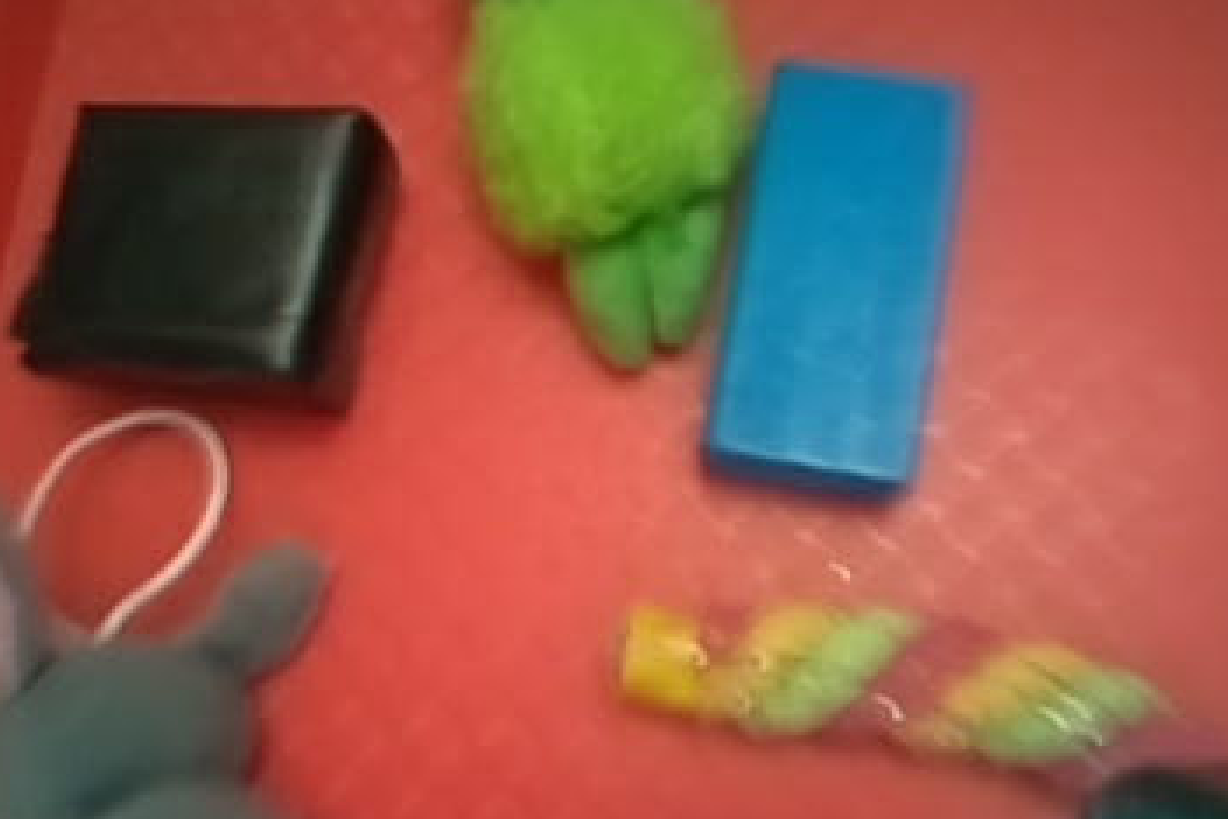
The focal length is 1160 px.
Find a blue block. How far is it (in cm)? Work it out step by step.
Location: (855, 187)
Opposite edges: (805, 486), (868, 75)
Size in pixels = sqrt((868 - 805)^2 + (486 - 75)^2) = 416 px
Physical size ≈ 6.0 cm
Distance = focal length * physical size / size in pixels = 1160 * 6.0 / 416 = 16.7 cm
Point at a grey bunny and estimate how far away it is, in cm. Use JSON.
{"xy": [117, 747], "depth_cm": 14.5}
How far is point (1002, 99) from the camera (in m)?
0.178
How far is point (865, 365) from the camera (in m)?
0.156
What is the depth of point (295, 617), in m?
0.166
